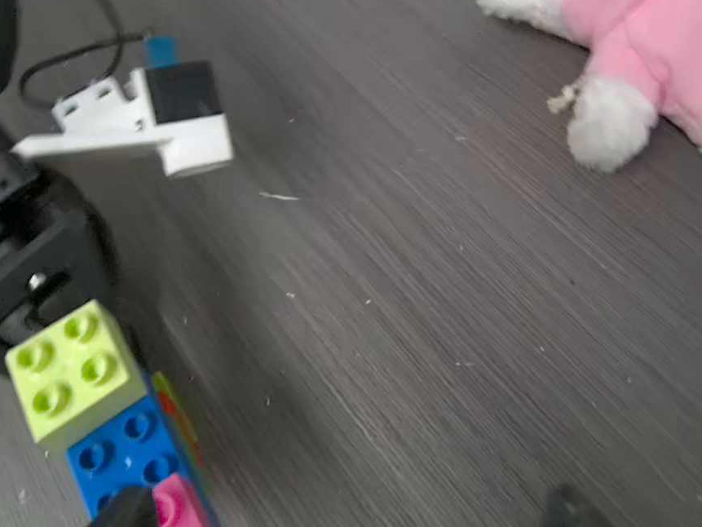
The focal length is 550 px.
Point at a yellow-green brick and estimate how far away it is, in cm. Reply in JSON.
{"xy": [77, 379], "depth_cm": 17.5}
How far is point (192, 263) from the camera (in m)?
0.308
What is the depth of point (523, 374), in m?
0.279
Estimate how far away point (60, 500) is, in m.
0.247
